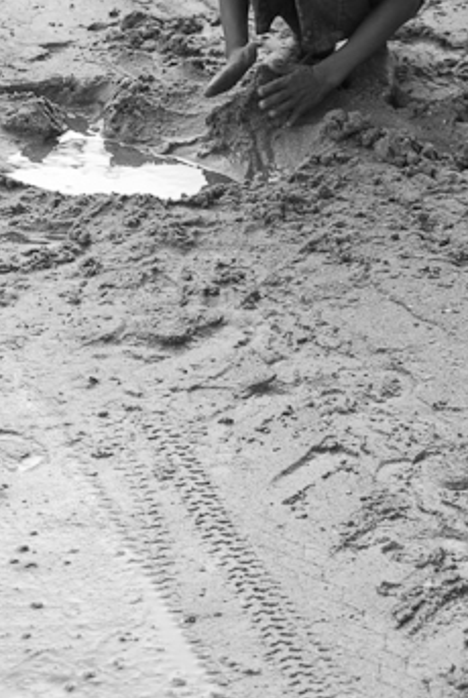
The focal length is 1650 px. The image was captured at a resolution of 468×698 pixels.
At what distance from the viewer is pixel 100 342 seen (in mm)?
3448

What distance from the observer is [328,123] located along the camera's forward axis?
13.4 ft

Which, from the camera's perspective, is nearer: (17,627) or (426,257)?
(17,627)

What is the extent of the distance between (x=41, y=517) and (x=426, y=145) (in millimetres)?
1618

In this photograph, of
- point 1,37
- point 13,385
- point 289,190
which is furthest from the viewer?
point 1,37

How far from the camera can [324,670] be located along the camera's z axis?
2.59m

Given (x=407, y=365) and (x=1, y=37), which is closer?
(x=407, y=365)

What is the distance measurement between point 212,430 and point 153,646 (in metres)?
0.61

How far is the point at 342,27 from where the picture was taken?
13.7ft

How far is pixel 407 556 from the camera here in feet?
9.21

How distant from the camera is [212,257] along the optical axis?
12.3 ft

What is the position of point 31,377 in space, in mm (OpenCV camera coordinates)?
(-409, 58, 3331)

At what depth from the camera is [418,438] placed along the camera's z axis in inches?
123

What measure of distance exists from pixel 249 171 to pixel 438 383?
1049mm

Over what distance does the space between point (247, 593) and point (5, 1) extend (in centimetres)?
279

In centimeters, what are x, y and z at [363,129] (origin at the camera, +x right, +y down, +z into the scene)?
(32, -55, 410)

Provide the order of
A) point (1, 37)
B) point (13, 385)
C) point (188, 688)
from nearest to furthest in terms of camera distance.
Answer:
point (188, 688) → point (13, 385) → point (1, 37)

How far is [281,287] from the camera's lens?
3.63 m

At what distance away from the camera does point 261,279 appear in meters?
3.65

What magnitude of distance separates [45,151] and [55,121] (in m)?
0.13

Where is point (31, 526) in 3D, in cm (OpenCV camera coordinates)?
(-36, 31, 292)

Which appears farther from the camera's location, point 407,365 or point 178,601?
point 407,365

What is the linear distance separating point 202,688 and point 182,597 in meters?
0.22
